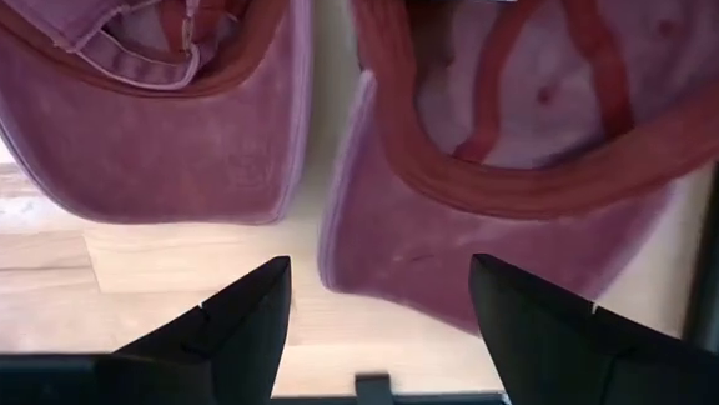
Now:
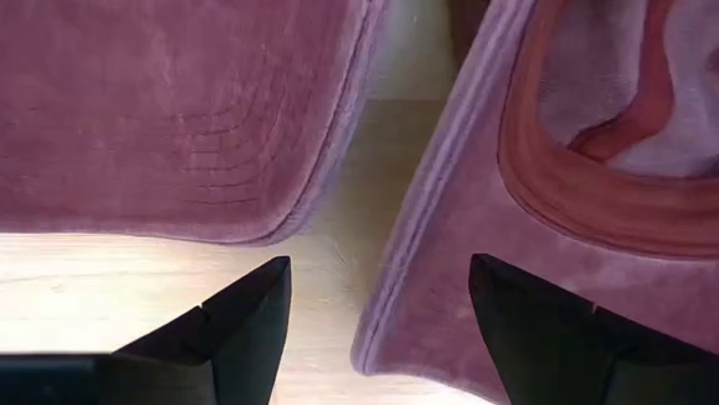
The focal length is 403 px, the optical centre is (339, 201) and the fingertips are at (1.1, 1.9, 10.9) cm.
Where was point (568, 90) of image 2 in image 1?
[439, 125]
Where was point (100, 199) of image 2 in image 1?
[190, 204]
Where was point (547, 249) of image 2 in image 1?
[443, 219]
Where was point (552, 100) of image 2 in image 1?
[433, 130]
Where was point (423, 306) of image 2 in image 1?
[367, 254]
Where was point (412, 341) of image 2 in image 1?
[365, 275]
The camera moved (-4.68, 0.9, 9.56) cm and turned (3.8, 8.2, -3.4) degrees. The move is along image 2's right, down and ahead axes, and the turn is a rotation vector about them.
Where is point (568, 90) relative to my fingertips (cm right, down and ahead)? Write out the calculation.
Match in image 1: (439, 125)
Lens distortion: small
With the camera's turn undone = (439, 125) rotated by (-3.8, -8.2, 3.4) degrees = (382, 158)
Disparity in x = 382 - 568 = -186 px
Pixels from centre = 382 - 339 = 43 px
Depth = (focal length * move right - pixels from centre * move ahead) / disparity = (403 * (-4.68) - 43 * 9.56) / (-186) = (-1886.04 - 411.08) / (-186) = -2297.12 / (-186) = 12.4 cm
Right of the camera = (x - centre x) * depth / focal length = (568 - 339) * 12.4 / 403 = 7.0 cm
Down from the camera = (y - centre y) * depth / focal length = (90 - 201) * 12.4 / 403 = -3.4 cm
From the fingertips = (right, down, depth) - fingertips = (7.0, -3.4, 12.4) - (1.1, 1.9, 10.9) = (5.9, -5.3, 1.5) cm
Between the fingers? no
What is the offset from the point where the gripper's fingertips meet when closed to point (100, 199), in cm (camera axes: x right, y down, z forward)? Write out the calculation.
Match in image 1: (190, 204)
Lens distortion: small, but there's too little parallax to triangulate reliably
Estimated depth ≈ 12.0 cm
Right of the camera = (x - centre x) * depth / focal length = (100 - 339) * 12.0 / 403 = -7.1 cm
Down from the camera = (y - centre y) * depth / focal length = (199 - 201) * 12.0 / 403 = -0.1 cm
From the fingertips = (right, down, depth) - fingertips = (-7.1, -0.1, 12.0) - (1.1, 1.9, 10.9) = (-8.2, -2.0, 1.1) cm
Between the fingers? no
